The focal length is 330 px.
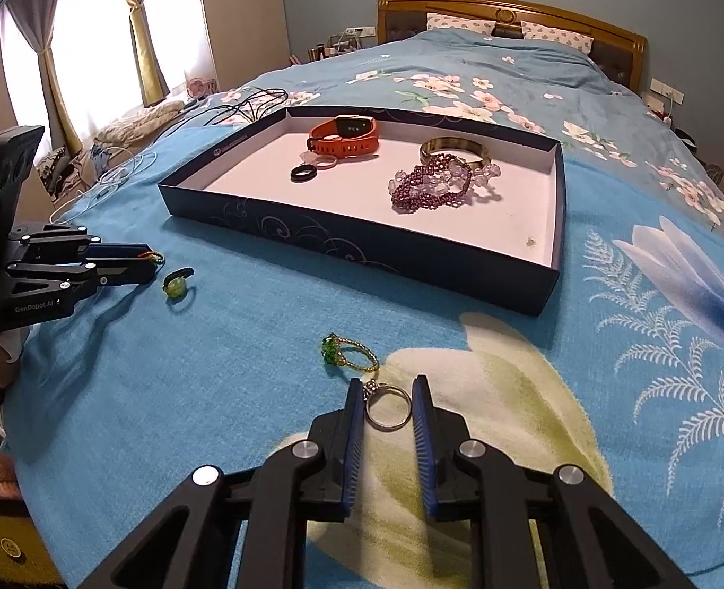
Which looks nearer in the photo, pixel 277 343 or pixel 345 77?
pixel 277 343

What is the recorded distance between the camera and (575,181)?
22.4 centimetres

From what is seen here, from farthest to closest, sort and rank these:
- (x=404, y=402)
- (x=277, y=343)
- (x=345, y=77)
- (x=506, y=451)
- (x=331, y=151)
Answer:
(x=345, y=77), (x=331, y=151), (x=277, y=343), (x=404, y=402), (x=506, y=451)

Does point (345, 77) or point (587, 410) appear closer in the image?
point (587, 410)

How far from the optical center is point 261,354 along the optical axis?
147 mm

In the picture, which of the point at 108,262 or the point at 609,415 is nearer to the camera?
the point at 609,415

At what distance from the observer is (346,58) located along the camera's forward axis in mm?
1205

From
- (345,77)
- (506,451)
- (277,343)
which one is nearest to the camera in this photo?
(506,451)

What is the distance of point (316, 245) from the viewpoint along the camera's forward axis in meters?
0.186

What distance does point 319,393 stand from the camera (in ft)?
0.431

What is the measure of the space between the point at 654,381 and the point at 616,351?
0.091 ft

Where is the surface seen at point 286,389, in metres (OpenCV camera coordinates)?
(-0.033, 0.040, 0.134)

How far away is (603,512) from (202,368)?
165mm

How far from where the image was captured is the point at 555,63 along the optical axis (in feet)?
3.655

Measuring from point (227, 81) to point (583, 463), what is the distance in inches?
110.46

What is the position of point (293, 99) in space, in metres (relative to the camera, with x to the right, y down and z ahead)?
(-0.219, -0.596, 0.853)

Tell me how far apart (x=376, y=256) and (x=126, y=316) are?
167mm

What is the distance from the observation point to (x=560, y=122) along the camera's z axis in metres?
0.617

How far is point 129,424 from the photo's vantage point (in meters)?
0.125

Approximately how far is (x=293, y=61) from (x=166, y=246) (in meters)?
2.976

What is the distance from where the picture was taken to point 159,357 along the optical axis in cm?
15.1

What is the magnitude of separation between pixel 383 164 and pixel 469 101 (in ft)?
1.447

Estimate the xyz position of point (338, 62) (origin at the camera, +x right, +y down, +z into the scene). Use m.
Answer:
(-0.117, -0.979, 1.126)
